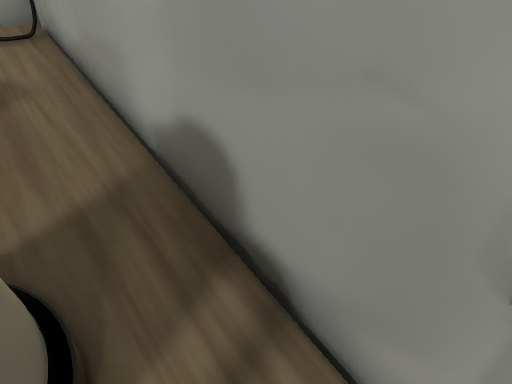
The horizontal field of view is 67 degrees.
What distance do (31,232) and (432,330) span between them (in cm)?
29.8

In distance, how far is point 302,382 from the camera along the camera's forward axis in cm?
23.6

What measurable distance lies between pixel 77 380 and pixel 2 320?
0.06 metres

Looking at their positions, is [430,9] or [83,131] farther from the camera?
[83,131]

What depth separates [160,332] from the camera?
25.6 centimetres

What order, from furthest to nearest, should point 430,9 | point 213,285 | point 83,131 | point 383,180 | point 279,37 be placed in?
point 83,131 → point 213,285 → point 279,37 → point 383,180 → point 430,9

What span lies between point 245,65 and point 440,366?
0.18 meters

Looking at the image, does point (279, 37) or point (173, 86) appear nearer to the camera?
point (279, 37)

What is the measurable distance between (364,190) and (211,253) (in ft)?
0.53

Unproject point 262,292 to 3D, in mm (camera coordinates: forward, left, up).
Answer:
(284, -5, -73)

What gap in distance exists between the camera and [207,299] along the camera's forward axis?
10.90 inches

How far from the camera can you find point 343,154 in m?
0.18

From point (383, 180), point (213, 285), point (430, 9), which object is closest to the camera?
point (430, 9)

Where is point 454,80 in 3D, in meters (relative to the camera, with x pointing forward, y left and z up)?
(0.128, -0.065, 0.037)

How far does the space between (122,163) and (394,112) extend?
0.998ft

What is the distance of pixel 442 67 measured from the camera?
0.13 m

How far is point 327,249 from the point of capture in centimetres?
22.1

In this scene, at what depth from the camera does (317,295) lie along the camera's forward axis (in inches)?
9.78

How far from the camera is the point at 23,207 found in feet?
1.10

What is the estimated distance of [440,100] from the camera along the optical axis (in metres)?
0.13

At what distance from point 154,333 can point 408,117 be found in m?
0.20

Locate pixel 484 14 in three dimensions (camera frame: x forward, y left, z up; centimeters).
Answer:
(11.4, -6.7, 5.2)

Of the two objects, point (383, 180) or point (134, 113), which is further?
point (134, 113)
